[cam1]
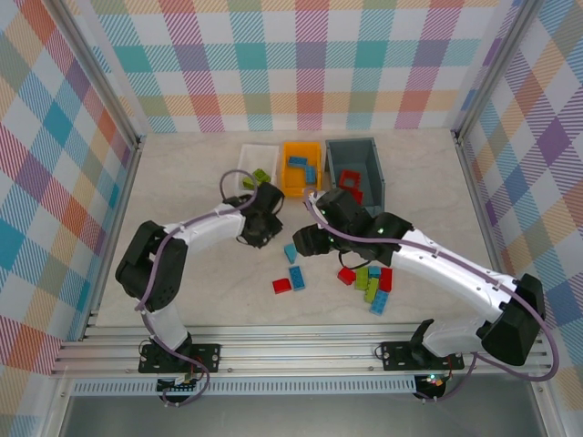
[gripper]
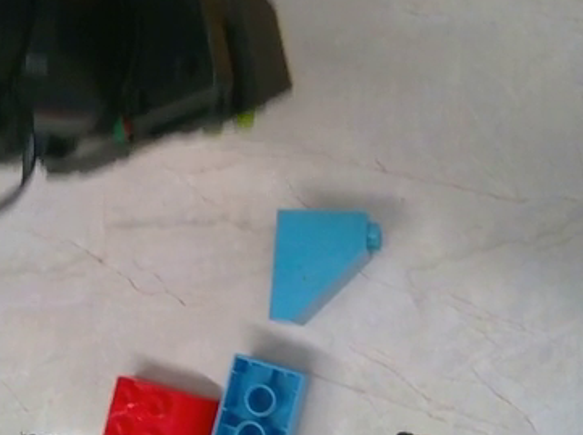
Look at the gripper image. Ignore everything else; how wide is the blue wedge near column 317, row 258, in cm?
3.8 centimeters
